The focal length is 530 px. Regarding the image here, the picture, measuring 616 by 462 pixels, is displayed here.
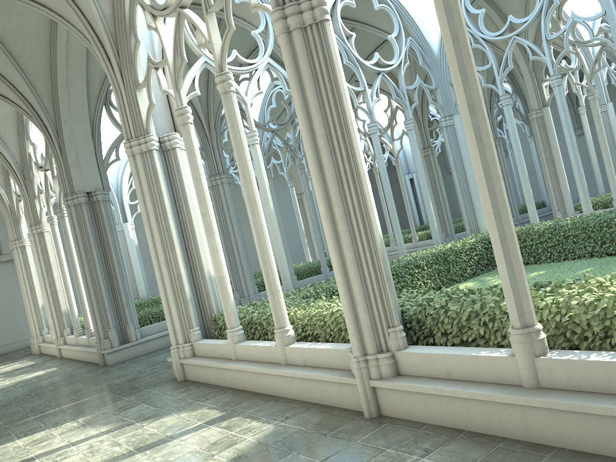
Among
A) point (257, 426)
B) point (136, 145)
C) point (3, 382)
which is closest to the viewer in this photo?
point (257, 426)

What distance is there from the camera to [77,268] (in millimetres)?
14017

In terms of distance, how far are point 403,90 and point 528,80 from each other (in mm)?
6004

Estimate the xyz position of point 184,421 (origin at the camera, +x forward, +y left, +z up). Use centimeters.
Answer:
(646, 149, -231)

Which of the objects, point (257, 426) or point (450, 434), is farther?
point (257, 426)

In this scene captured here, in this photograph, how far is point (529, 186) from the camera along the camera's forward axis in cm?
1278

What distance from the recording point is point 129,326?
498 inches

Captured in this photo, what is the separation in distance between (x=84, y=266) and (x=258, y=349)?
712 centimetres

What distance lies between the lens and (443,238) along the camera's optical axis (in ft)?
66.9

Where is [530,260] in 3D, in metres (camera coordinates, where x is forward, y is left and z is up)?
(12.00, -5.00, -0.67)

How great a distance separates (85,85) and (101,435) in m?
8.64

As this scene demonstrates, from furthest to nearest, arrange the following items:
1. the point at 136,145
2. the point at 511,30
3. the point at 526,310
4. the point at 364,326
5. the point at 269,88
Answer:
the point at 269,88
the point at 511,30
the point at 136,145
the point at 364,326
the point at 526,310

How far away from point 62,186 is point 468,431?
11.2 metres

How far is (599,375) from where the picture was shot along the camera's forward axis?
3.57 m

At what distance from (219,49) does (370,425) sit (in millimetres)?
4756

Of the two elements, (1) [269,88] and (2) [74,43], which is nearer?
(2) [74,43]

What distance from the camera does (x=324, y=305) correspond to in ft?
22.7

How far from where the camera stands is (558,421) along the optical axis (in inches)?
145

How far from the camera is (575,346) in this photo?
4.16 m

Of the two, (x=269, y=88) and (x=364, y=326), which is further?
(x=269, y=88)

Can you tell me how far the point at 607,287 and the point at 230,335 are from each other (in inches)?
193

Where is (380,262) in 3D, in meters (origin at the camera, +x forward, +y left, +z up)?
(5.10, -0.69, -0.30)

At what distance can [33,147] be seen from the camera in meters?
15.1
